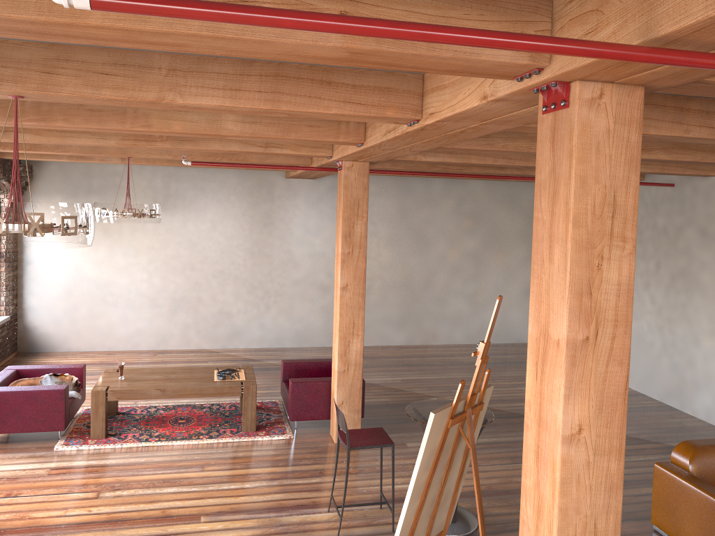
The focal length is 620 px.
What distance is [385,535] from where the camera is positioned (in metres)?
4.89

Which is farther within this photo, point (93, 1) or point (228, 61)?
point (228, 61)

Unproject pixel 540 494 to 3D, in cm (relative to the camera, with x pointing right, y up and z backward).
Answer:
(75, -104, -252)

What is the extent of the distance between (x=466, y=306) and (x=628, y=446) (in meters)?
5.28

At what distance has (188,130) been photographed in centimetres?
483

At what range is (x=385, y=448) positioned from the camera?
263 inches

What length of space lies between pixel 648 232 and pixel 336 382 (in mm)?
5285

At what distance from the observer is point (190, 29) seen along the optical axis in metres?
2.00

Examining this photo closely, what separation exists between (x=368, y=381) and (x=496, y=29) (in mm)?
7592

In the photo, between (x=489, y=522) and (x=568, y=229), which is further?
(x=489, y=522)

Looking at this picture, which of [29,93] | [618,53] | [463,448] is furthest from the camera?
[463,448]

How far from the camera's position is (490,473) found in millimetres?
6117

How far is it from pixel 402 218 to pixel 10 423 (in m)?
7.28

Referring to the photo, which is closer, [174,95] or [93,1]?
[93,1]

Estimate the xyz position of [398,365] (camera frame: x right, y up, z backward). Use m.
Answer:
(0.68, -2.09, -10.27)

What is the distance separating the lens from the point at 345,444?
16.0 ft

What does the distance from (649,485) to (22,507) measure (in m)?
5.66

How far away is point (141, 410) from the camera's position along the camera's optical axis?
24.8ft

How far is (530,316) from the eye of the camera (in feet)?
8.63

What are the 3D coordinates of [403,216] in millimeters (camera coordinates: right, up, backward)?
(862, 429, -11663)

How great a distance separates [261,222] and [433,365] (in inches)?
154

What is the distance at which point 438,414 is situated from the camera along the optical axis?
3.14 metres

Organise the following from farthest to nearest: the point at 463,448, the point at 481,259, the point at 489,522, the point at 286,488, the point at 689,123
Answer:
the point at 481,259 > the point at 286,488 > the point at 489,522 > the point at 689,123 > the point at 463,448
